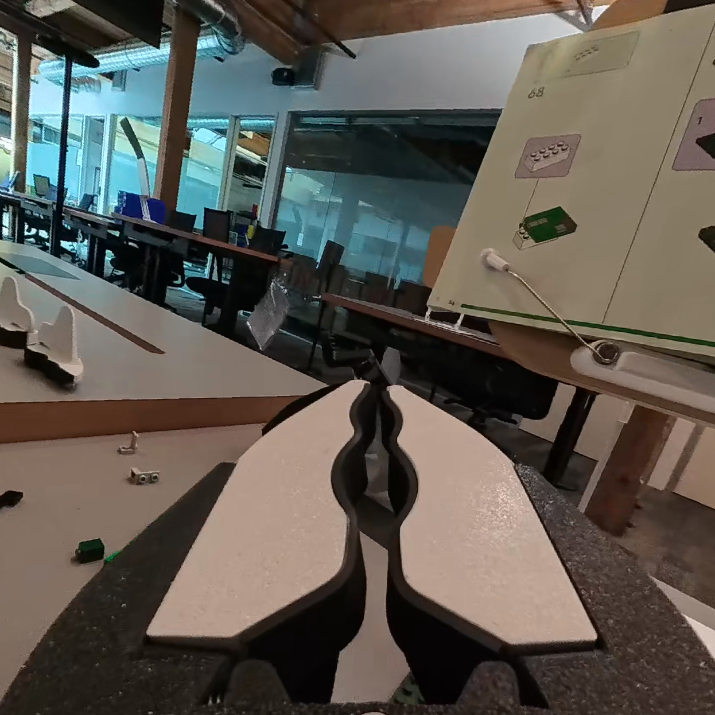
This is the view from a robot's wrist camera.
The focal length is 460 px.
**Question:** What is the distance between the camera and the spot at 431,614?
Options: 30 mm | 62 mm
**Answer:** 62 mm

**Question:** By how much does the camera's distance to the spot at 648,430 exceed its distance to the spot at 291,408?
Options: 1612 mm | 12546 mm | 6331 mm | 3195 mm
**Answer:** 1612 mm

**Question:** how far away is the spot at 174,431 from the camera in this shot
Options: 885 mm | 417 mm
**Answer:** 417 mm

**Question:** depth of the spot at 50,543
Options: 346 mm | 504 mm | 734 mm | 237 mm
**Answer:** 237 mm

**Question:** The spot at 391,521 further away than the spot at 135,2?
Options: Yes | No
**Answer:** No

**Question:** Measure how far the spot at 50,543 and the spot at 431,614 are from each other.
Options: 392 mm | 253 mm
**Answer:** 253 mm

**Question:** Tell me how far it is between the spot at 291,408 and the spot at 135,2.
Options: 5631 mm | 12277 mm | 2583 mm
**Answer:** 5631 mm

